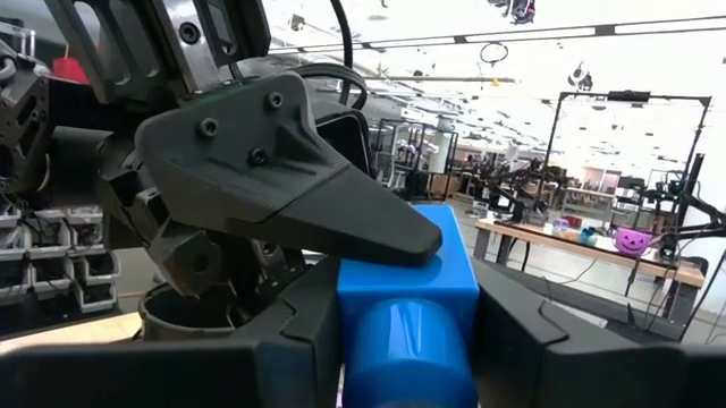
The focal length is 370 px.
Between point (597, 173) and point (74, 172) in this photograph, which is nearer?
point (74, 172)

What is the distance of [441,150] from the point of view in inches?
232.53

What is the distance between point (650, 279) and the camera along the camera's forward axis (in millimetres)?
2142

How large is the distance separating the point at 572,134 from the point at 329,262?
470.4 centimetres

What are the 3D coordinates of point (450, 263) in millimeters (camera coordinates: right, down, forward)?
(21, 14, 88)

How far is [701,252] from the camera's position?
2.307m

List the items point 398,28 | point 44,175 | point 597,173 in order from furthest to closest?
point 398,28, point 597,173, point 44,175

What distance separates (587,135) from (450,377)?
4727 mm

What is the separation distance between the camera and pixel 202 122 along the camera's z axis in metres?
0.106

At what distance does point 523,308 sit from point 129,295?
260.6 cm

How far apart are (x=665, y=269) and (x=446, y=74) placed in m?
3.879

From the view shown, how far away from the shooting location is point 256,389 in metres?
0.038

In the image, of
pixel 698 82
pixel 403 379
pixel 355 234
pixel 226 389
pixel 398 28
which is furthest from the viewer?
pixel 398 28

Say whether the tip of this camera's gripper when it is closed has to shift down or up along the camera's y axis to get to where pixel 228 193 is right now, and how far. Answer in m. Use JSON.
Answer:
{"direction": "up", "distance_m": 0.022}

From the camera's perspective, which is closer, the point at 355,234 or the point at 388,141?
the point at 355,234

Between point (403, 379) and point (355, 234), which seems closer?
point (403, 379)

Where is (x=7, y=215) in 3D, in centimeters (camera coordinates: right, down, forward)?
(-153.6, 4.4, 156.0)

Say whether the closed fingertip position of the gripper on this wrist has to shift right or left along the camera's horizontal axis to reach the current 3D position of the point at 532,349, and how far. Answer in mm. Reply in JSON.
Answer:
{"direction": "right", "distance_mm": 18}

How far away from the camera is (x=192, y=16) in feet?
0.367

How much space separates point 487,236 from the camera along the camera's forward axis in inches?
106.03

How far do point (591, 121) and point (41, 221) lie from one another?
183.20 inches

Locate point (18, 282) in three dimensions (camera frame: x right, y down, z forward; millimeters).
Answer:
(-1539, 343, 1613)

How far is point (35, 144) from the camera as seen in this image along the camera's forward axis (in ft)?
0.599

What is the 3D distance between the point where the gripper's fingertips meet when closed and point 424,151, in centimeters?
596.6

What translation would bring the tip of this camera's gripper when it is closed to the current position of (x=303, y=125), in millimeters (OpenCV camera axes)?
(-31, -46, 15)

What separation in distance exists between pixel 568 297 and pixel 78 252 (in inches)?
106.91

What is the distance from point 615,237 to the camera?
7.483 ft
